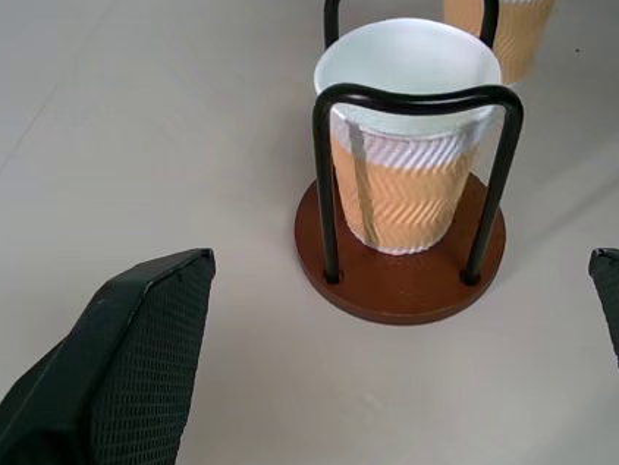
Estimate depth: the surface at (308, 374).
25.7 centimetres
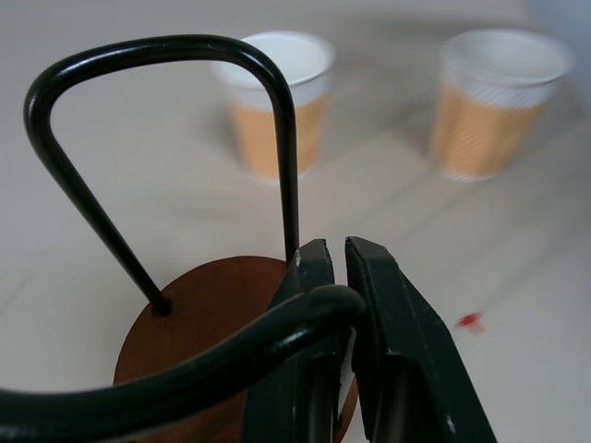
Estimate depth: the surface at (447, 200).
25.9 centimetres
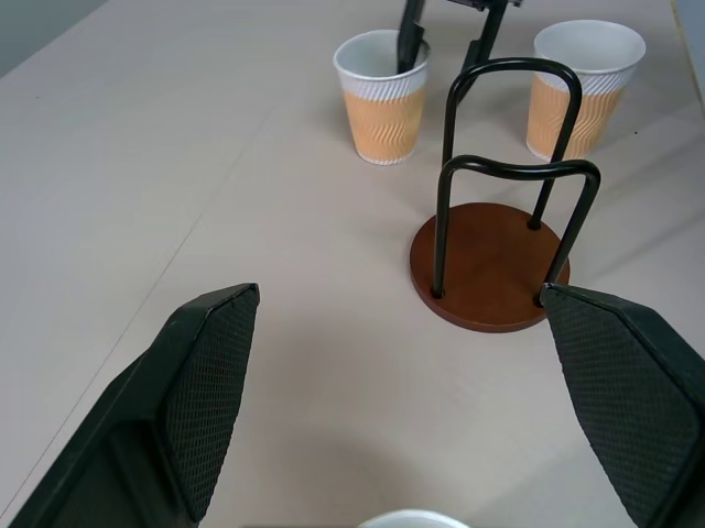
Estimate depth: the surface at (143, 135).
44.9 centimetres
